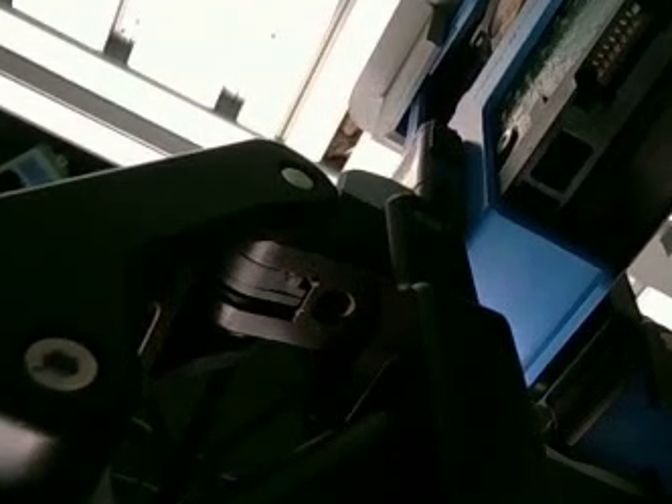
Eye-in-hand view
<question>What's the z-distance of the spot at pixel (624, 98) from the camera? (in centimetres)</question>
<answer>11.0 cm.</answer>
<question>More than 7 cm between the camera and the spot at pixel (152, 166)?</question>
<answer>Yes.</answer>
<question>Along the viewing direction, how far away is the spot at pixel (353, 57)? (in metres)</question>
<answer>0.264 m.</answer>
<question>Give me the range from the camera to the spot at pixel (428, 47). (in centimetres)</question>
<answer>23.2 cm.</answer>
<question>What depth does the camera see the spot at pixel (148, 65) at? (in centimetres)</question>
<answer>27.7 cm.</answer>
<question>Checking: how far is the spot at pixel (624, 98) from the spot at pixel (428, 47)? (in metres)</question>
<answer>0.128 m.</answer>
